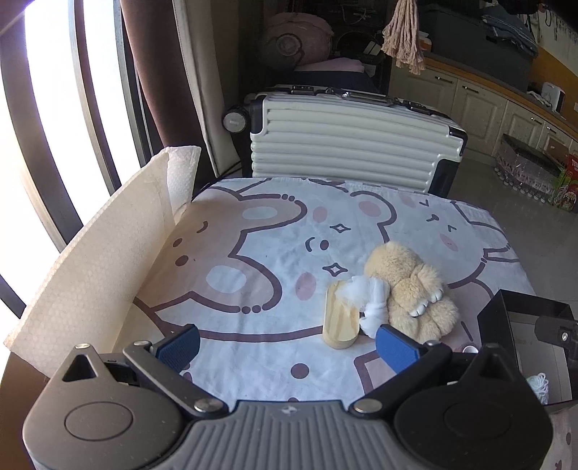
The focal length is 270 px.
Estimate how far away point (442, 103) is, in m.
1.04
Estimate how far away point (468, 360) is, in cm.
7.8
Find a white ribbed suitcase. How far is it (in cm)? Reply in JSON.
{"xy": [306, 131], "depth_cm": 50.3}
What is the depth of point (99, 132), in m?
0.35
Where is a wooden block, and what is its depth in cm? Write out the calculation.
Pixel: (342, 319)
Edge pixels: (324, 313), (358, 317)
Apparent size = sqrt((358 - 324)^2 + (317 - 313)^2) = 34 px
Real size: about 4.3 cm
Distance = focal length * real size / apparent size = 270 * 4.3 / 34 = 34.1 cm
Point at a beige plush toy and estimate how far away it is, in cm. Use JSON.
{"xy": [422, 310], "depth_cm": 29.5}
